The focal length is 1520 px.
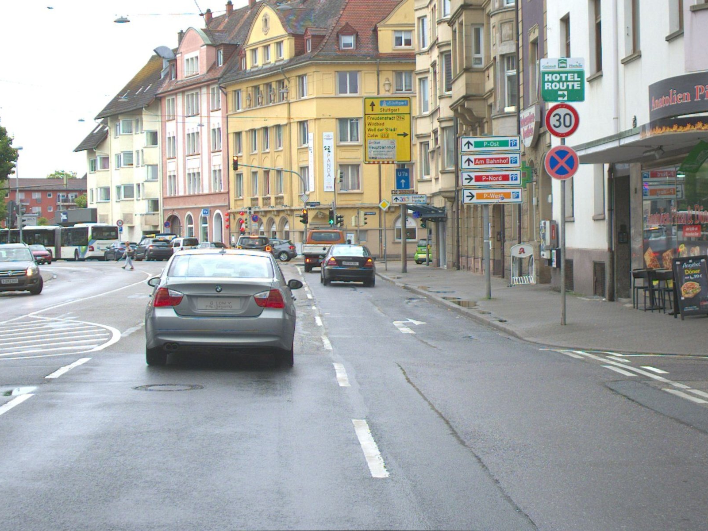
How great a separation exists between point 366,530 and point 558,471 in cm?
248

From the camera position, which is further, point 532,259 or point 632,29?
point 532,259

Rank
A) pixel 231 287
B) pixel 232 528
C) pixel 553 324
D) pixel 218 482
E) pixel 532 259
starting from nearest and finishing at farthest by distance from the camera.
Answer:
pixel 232 528, pixel 218 482, pixel 231 287, pixel 553 324, pixel 532 259

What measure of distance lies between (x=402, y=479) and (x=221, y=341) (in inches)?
287

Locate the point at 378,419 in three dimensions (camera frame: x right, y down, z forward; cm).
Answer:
(20, 127, 1263)

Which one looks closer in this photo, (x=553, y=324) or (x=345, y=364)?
(x=345, y=364)

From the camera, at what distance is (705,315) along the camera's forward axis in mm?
25746

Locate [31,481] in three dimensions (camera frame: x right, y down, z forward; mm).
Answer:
(-2006, 1333, 9423)

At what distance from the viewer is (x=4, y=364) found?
1809 cm

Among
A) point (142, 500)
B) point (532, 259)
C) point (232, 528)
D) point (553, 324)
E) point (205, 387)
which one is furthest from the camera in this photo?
point (532, 259)

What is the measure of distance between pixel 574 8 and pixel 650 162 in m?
9.55

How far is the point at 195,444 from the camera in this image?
1102 cm

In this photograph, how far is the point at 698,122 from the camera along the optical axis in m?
23.1

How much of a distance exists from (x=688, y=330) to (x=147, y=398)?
11.9 metres

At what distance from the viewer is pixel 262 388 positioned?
16706 mm

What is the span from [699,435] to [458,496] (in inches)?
140

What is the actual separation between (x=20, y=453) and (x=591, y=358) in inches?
423

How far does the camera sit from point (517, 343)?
23061 mm

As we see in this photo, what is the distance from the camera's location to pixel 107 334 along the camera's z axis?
76.9 ft

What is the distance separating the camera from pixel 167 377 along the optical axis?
53.4ft

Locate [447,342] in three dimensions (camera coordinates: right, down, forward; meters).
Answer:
(1.40, 1.15, 22.73)

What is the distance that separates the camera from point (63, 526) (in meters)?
7.90

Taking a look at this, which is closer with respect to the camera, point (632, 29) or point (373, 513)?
point (373, 513)
